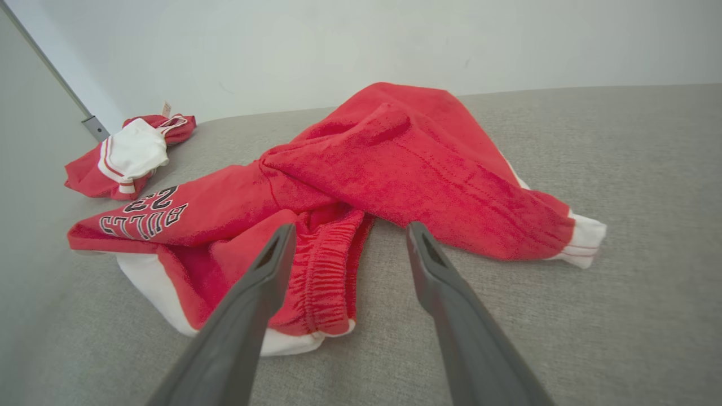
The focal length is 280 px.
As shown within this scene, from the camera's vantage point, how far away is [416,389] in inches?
4.96

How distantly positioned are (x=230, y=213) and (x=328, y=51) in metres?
0.49

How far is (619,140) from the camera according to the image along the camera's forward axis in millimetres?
206

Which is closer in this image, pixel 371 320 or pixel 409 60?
pixel 371 320

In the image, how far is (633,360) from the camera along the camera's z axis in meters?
0.11

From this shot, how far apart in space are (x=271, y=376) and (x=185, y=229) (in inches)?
4.60

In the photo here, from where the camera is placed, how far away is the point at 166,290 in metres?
0.18

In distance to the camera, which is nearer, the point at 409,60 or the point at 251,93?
the point at 409,60

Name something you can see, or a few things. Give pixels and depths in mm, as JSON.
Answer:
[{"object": "garment", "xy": [384, 163], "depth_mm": 174}]

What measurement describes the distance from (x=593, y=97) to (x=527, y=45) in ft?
0.76

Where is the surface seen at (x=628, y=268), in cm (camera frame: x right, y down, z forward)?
(13.6, 2.3, 13.6)

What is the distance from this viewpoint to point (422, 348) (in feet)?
0.45

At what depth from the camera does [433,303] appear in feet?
0.27

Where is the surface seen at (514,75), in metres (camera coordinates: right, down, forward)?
(0.261, -0.255, 0.467)

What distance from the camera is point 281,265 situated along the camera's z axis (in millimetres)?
92

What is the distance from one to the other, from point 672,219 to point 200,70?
87.4 centimetres

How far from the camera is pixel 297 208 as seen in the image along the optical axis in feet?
0.61

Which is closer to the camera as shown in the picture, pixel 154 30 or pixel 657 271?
pixel 657 271
